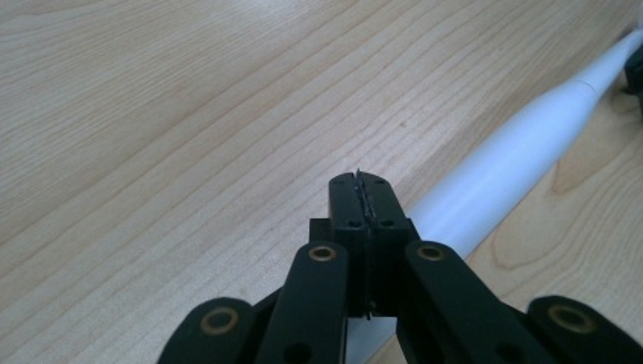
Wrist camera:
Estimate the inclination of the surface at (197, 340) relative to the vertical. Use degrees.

41°

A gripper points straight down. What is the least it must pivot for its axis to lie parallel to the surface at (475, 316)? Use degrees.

41°

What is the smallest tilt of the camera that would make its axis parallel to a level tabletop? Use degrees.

68°

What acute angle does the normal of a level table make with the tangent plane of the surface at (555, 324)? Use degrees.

46°

